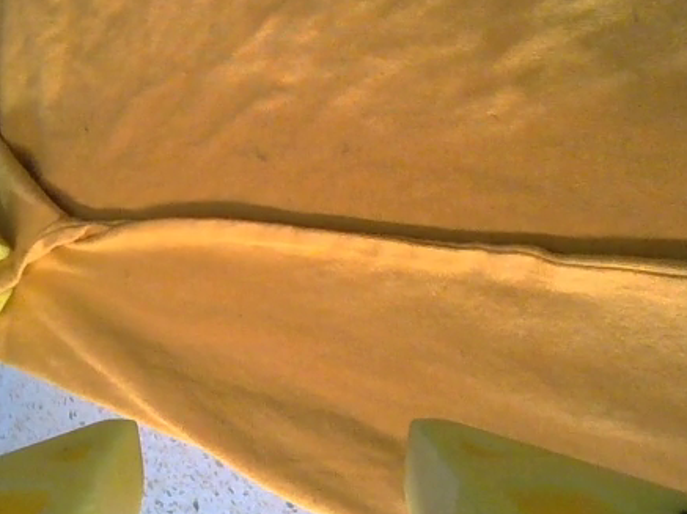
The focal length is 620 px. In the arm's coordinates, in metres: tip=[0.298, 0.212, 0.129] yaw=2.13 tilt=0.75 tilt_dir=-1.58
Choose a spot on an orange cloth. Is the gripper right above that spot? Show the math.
Orange cloth: at (352, 139)
Where the gripper would land: (512, 306)
Error right in the picture ≈ -0.054 m
Error up in the picture ≈ 0.051 m
Picture right, in the arm's axes = (cos(yaw), sin(yaw)) = (cos(2.13), sin(2.13)) = (-0.531, 0.848)
Picture up, in the arm's axes = (-sin(yaw), cos(yaw)) = (-0.848, -0.531)
Move = error right × picture right + error up × picture up = -0.054 × (-0.531, 0.848) + 0.051 × (-0.848, -0.531) = (-0.015, -0.073) m
New position = tip + move = (0.298, 0.212) + (-0.015, -0.073) = (0.283, 0.139) m
Length of the move = √((-0.015)² + (-0.073)²) = 0.075 m
Lined up (within 0.02 m)? 0.075 ≥ 0.02, so no
